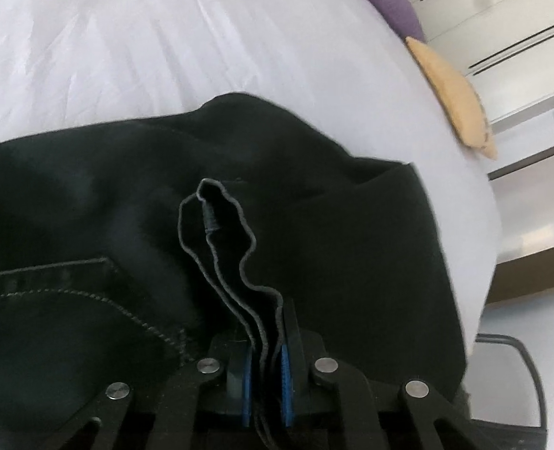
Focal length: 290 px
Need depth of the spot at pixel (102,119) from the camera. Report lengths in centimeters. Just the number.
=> 14.1
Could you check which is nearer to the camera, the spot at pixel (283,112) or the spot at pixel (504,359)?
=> spot at pixel (283,112)
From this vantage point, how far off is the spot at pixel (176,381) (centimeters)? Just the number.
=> 7.0
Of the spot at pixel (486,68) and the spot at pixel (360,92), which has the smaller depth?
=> spot at pixel (360,92)
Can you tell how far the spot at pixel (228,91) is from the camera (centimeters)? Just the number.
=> 20.9
